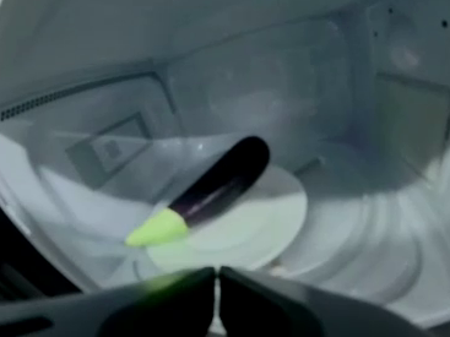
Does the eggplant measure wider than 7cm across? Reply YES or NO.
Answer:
NO.
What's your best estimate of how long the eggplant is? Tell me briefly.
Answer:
Estimated 14.2cm.
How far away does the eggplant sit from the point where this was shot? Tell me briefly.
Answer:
Somewhere near 16.8cm.
